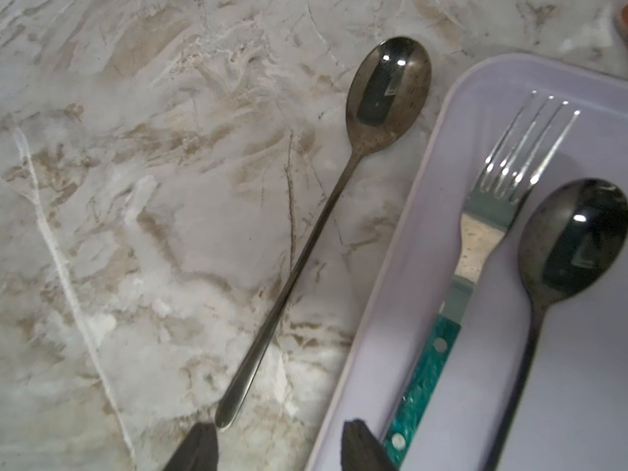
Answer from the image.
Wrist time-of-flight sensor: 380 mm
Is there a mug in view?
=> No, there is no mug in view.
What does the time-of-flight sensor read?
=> The time-of-flight sensor reads 380 mm.
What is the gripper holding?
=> Nothing
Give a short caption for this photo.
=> A long-handled spoon lies on a marbled surface beside a pale lilac tray holding a fork and another spoon.
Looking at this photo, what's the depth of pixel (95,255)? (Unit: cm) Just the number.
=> 18.9
